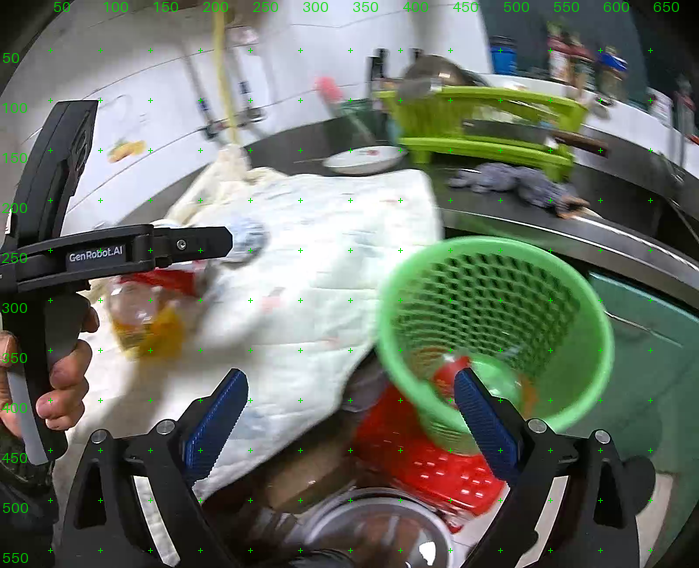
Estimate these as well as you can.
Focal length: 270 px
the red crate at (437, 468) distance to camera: 0.35 metres
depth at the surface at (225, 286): 0.31 metres
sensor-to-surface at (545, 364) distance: 0.31 metres
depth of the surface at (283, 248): 0.34 metres
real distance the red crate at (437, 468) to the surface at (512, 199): 0.44 metres
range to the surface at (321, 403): 0.28 metres
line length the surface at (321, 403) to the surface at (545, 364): 0.33 metres
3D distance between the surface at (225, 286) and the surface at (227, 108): 0.61 metres
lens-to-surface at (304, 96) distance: 0.65 metres
